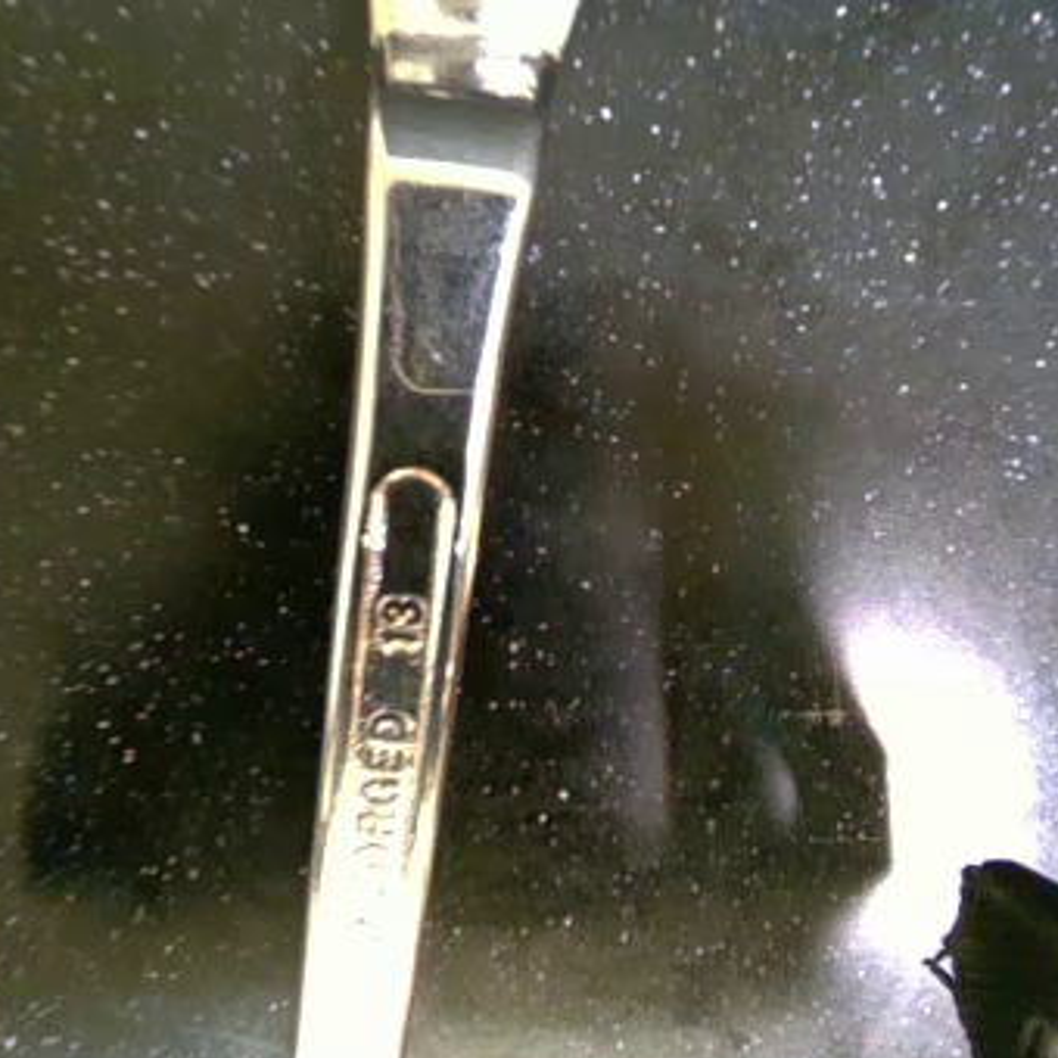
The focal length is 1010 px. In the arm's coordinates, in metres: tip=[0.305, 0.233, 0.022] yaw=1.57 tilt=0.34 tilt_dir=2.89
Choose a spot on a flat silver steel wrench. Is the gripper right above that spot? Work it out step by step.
Flat silver steel wrench: at (406, 623)
Where the gripper would land: (442, 894)
Gap right in the picture ≈ -0.004 m
Gap up in the picture ≈ 0.029 m
Picture right, in the arm's axes = (cos(yaw), sin(yaw)) = (cos(1.57), sin(1.57)) = (0.001, 1.000)
Picture up, in the arm's axes = (-sin(yaw), cos(yaw)) = (-1.000, 0.001)
Move = gap right · picture right + gap up · picture up = -0.004 · (0.001, 1.000) + 0.029 · (-1.000, 0.001) = (-0.029, -0.004) m
New position = tip + move = (0.305, 0.233) + (-0.029, -0.004) = (0.276, 0.229) m
Distance to move = √((-0.029)² + (-0.004)²) = 0.029 m
Lined up (within 0.02 m)? 0.029 ≥ 0.02, so no
